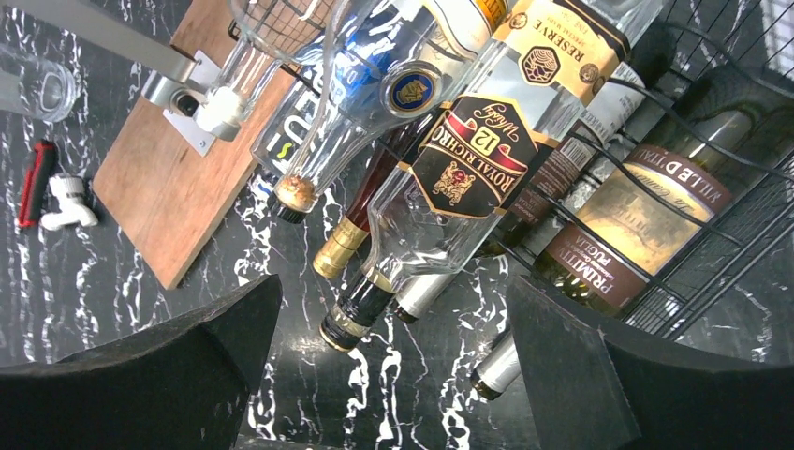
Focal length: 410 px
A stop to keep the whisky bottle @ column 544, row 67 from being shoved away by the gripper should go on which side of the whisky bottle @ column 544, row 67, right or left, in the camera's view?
right
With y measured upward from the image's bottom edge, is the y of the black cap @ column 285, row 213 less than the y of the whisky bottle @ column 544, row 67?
yes
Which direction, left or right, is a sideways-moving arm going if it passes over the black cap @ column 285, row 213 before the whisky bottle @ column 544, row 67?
right
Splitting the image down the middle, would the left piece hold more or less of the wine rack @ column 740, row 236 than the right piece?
less
